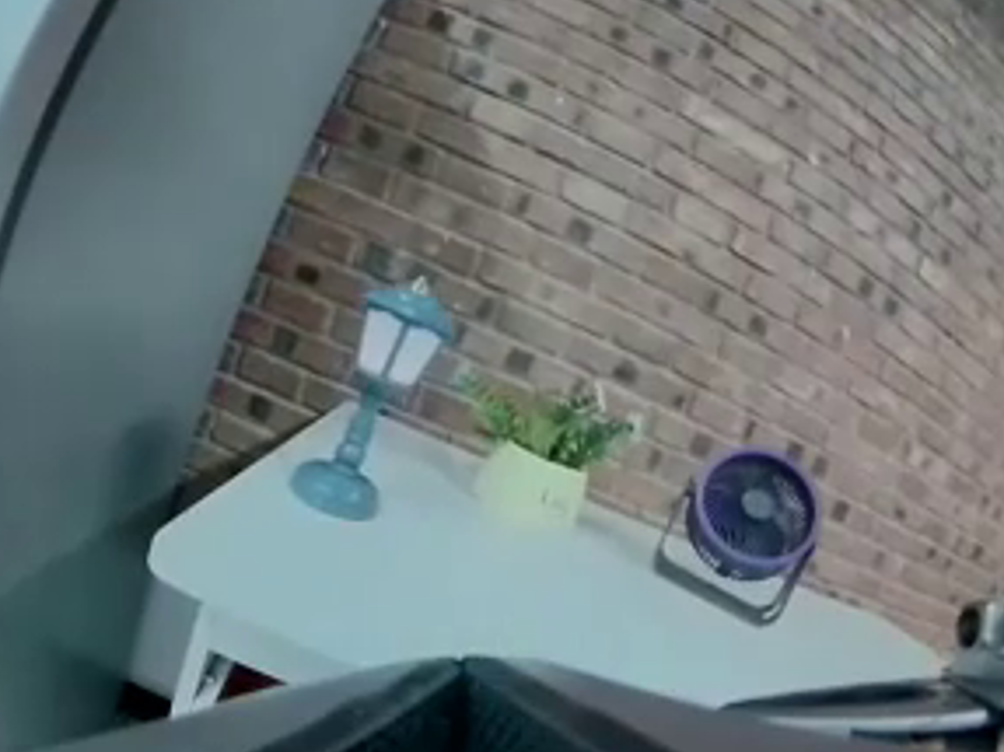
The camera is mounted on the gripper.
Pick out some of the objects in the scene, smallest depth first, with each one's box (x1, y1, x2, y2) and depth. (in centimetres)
blue lantern lamp: [290, 280, 458, 521]; 37.1 cm
purple fan: [658, 448, 819, 623]; 55.1 cm
potted green plant: [469, 381, 640, 528]; 59.4 cm

